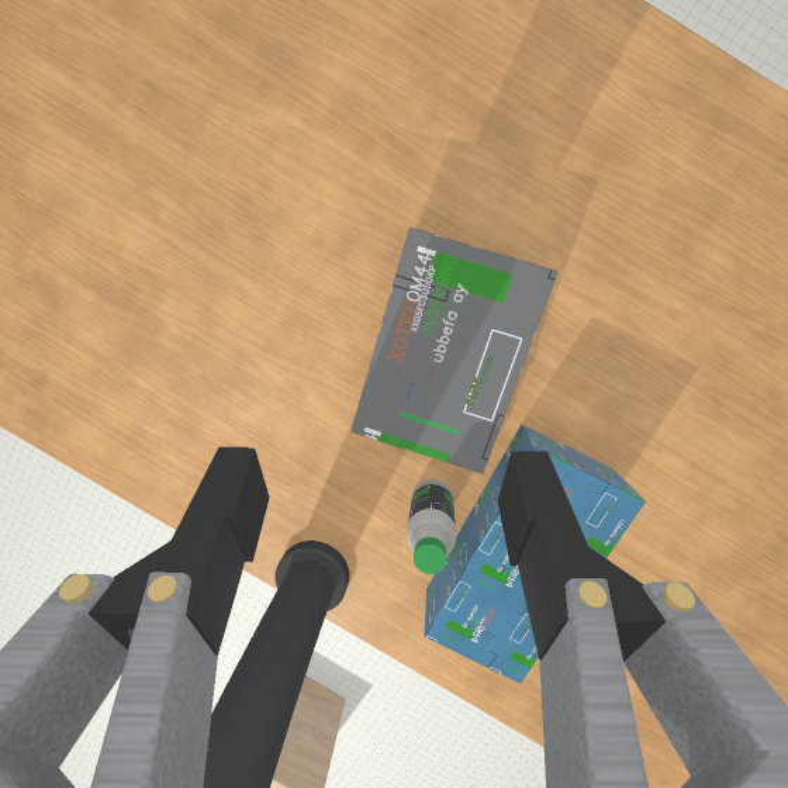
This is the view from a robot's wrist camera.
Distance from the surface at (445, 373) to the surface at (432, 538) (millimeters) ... 154
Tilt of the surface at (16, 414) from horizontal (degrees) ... 0
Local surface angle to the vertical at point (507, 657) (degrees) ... 90
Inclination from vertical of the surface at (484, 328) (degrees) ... 90
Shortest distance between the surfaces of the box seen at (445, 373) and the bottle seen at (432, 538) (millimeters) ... 44
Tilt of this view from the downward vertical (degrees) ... 14
